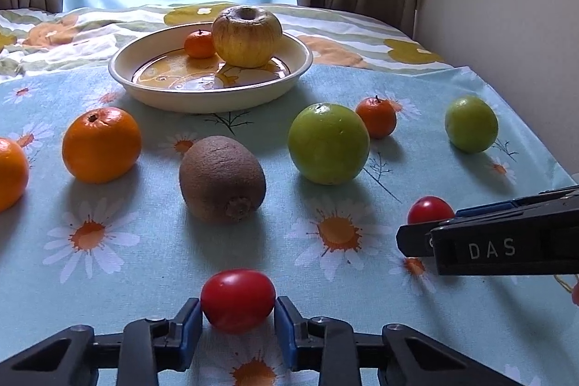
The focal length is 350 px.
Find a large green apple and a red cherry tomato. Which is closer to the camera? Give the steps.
Large green apple: pixel (329, 143), depth ≈ 20.2 cm
Red cherry tomato: pixel (238, 301), depth ≈ 14.0 cm
Depths: 14.0 < 20.2
Closer: red cherry tomato
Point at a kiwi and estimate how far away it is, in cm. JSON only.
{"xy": [222, 179], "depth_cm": 18.5}
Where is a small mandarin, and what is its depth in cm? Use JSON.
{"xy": [199, 44], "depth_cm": 33.6}
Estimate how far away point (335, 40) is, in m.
0.91
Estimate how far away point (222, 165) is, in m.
0.19
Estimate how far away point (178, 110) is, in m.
0.27
